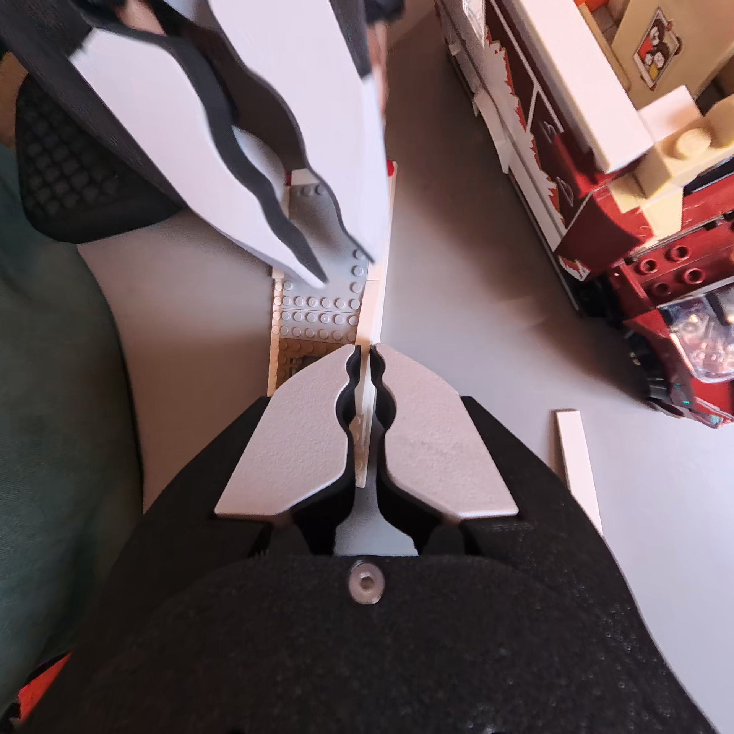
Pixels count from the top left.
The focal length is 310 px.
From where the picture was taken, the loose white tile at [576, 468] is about 12.3 centimeters away.
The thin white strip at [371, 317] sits 15.1 centimeters from the camera.
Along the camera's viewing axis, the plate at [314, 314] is 16.4 centimeters out.
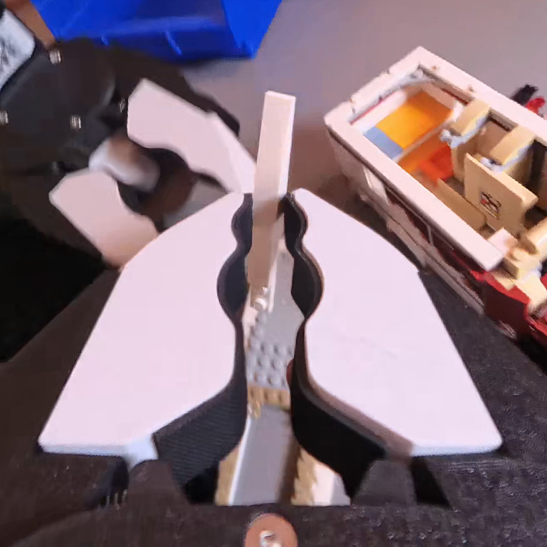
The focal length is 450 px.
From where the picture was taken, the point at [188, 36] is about 35.2 centimeters away.
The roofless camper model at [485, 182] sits 19.6 centimeters from the camera.
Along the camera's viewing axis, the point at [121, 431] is 6.8 centimeters out.
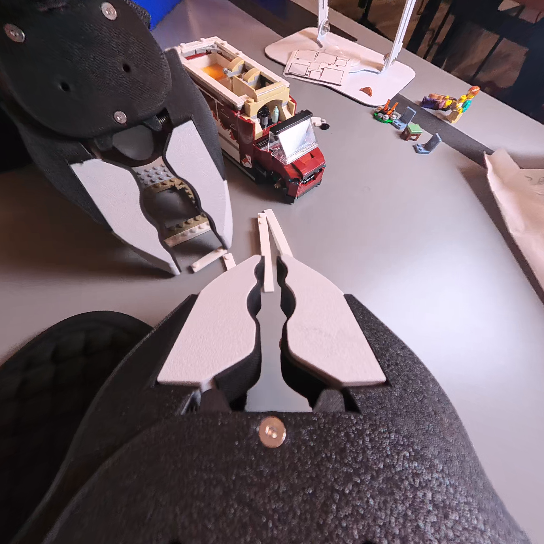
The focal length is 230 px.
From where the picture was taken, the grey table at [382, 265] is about 21.5 centimeters away.
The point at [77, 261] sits 18.9 centimeters from the camera.
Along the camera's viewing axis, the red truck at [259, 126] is 20.9 centimeters out.
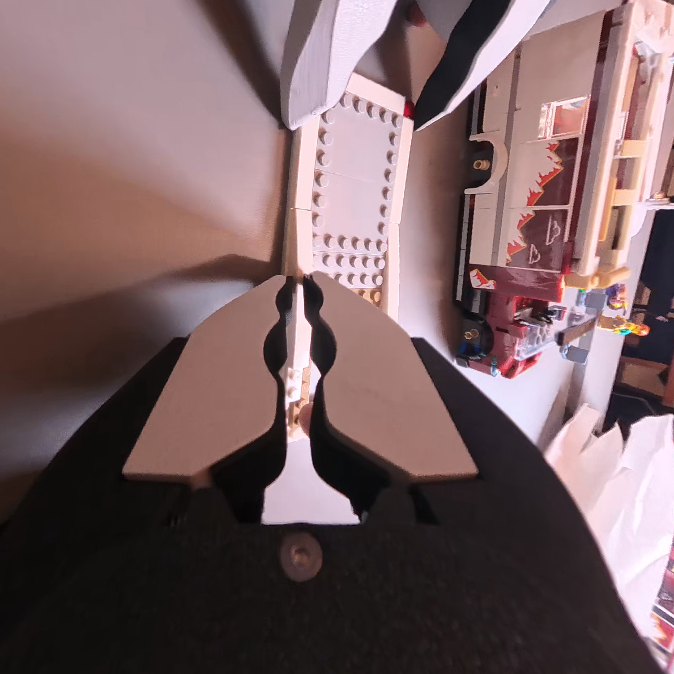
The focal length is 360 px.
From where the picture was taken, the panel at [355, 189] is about 15.5 centimeters away.
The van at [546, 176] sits 18.3 centimeters from the camera.
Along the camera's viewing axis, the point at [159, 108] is 10.1 centimeters out.
